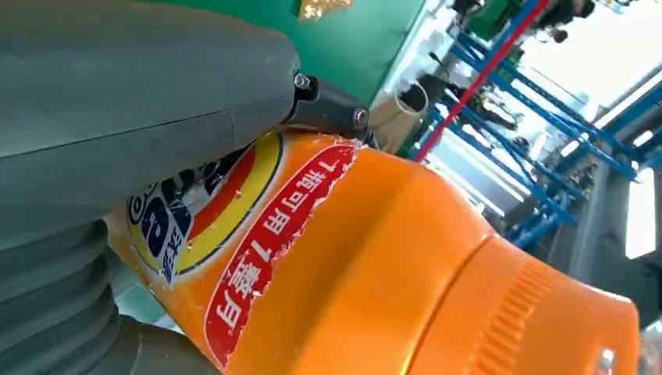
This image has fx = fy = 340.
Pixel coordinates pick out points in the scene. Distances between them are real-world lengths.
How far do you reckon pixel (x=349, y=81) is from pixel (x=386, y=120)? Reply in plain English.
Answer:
It's about 311mm.
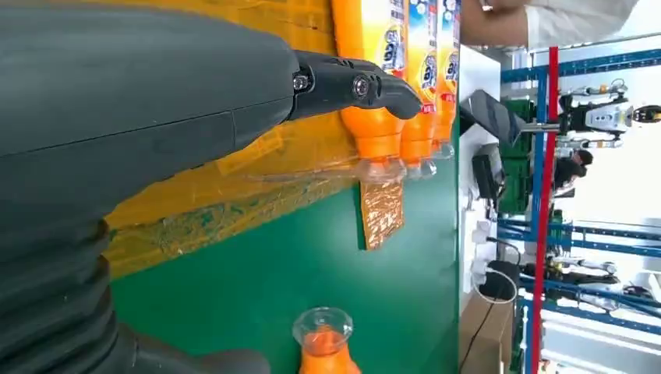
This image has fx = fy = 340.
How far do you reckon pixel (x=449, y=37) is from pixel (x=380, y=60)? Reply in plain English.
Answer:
It's about 199mm.
